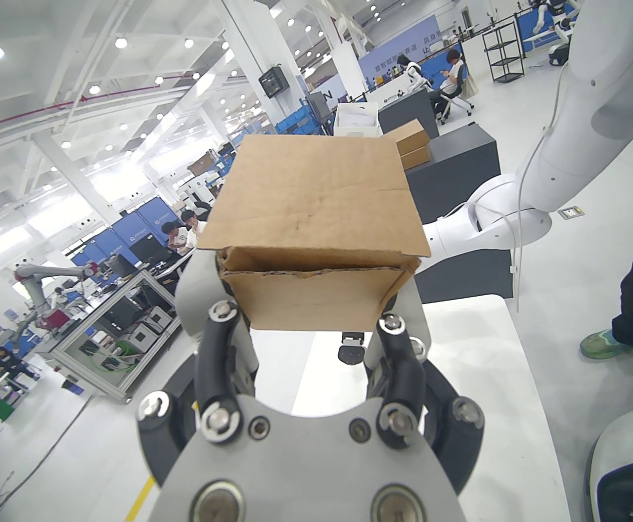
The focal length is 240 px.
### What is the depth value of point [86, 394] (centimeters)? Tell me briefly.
From where the picture was taken, point [86, 394] is about 315.1 cm away.

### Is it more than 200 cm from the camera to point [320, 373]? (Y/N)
N.

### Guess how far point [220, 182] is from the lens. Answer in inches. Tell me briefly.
The distance from the camera to point [220, 182] is 198.7 in.

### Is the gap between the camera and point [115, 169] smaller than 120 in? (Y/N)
N.

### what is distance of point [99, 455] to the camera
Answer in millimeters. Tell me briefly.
The z-distance from the camera to point [99, 455] is 2008 mm.

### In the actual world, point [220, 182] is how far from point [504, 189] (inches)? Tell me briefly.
Between point [220, 182] and point [504, 189], the distance is 213.3 in.

